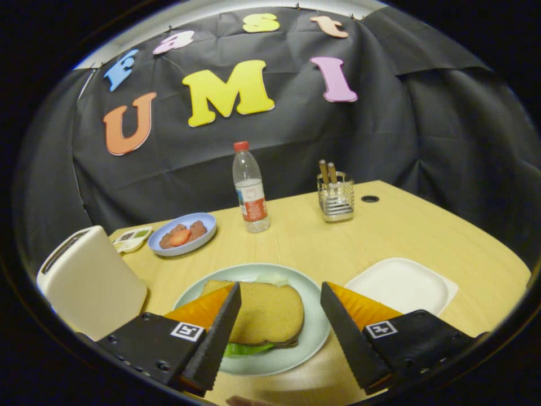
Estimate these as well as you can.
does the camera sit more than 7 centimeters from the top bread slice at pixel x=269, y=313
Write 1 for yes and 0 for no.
1
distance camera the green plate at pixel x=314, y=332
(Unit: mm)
The camera is 138 millimeters from the green plate at pixel x=314, y=332.
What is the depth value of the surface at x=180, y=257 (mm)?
Roughly 365 millimeters from the viewpoint.
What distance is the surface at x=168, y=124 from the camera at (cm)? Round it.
It's about 59 centimeters away.
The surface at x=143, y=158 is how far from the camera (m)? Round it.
It's roughly 0.61 meters from the lens.
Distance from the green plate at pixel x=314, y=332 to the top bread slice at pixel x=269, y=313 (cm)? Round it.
Just about 6 centimeters.
